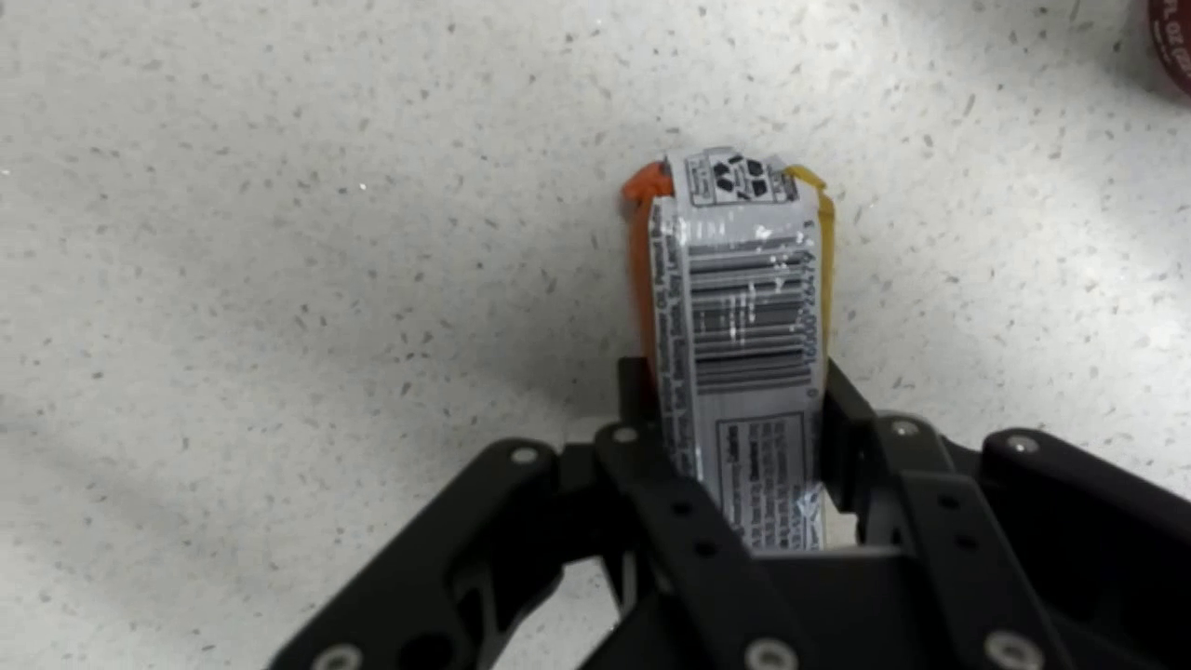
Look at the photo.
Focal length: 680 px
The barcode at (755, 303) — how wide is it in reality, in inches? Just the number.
1.0

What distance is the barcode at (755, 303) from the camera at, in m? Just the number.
0.140

